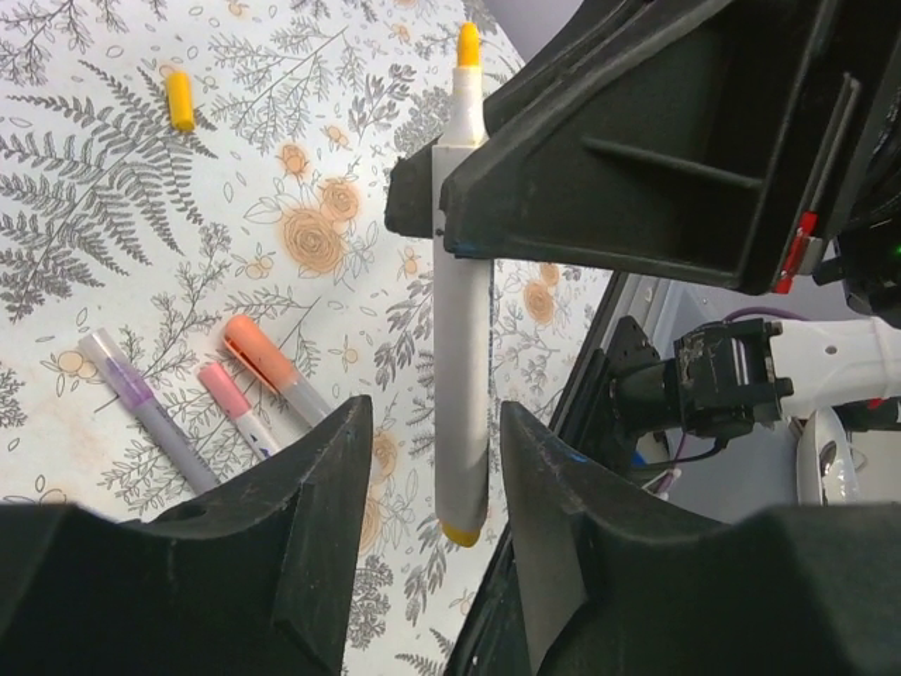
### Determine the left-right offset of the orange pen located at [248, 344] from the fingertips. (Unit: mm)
98mm to the left

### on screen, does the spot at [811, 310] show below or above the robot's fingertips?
above

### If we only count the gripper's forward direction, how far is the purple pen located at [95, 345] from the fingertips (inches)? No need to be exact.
3in

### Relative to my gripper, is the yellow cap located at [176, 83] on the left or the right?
left

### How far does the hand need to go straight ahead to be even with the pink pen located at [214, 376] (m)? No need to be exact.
0.08m

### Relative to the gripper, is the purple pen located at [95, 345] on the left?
yes

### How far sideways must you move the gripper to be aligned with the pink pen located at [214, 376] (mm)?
114mm to the left

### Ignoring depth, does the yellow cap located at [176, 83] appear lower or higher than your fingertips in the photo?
higher

